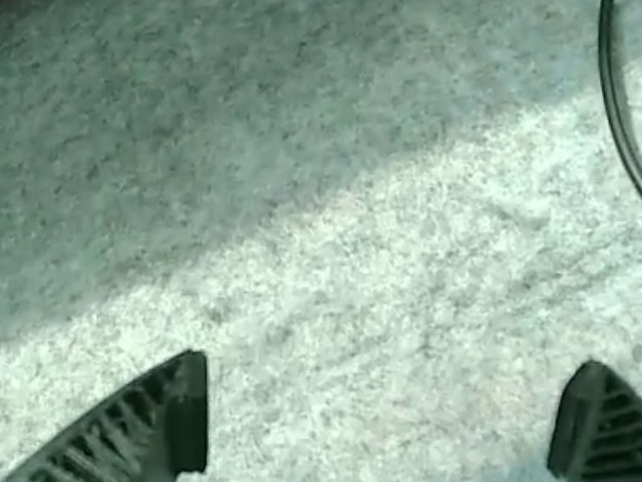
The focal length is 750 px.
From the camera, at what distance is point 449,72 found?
21.7 cm

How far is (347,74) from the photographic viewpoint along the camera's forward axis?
9.01 inches

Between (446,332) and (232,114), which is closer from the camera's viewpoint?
(446,332)

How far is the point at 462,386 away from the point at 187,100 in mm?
131

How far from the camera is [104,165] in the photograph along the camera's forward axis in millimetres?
244

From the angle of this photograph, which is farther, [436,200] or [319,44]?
[319,44]

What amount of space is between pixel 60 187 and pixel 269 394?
10.8 cm

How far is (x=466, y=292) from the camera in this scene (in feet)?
0.606

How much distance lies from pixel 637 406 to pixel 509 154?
10.1 centimetres

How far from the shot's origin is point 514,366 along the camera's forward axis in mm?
173

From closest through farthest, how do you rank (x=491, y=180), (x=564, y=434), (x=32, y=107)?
(x=564, y=434)
(x=491, y=180)
(x=32, y=107)

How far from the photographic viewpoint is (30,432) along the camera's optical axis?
0.204 meters

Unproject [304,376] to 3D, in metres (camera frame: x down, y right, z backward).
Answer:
(0.034, -0.004, -0.188)

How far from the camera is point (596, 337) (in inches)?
6.73

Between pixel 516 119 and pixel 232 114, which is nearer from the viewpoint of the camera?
pixel 516 119

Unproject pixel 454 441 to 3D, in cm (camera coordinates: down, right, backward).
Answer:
(4.4, 2.9, -16.9)

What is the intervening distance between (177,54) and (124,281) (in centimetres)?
8.7

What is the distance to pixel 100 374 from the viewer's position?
0.206m

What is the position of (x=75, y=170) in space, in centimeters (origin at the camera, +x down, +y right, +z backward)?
(-2.3, -8.2, -24.7)

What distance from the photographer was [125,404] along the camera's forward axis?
4.30 inches

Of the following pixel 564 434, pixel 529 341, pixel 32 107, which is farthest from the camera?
pixel 32 107

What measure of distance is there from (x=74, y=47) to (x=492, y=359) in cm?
19.4
